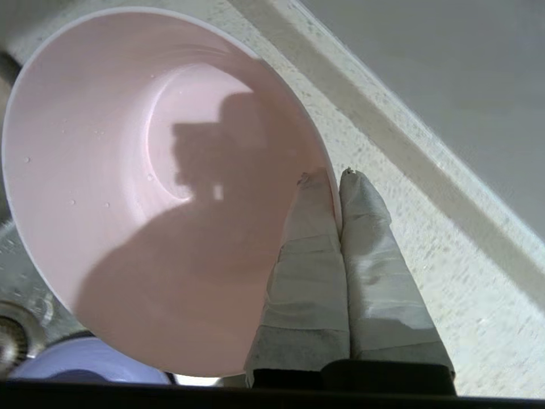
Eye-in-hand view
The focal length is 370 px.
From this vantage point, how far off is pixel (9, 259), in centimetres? Pixel (9, 259) sits about 45.1 centimetres away.
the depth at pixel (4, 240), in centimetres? The depth is 44.7 centimetres.
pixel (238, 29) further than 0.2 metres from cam yes
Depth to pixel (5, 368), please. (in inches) The camera is 17.4 inches from pixel (5, 368).
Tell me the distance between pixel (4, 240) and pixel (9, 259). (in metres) ~0.025 metres
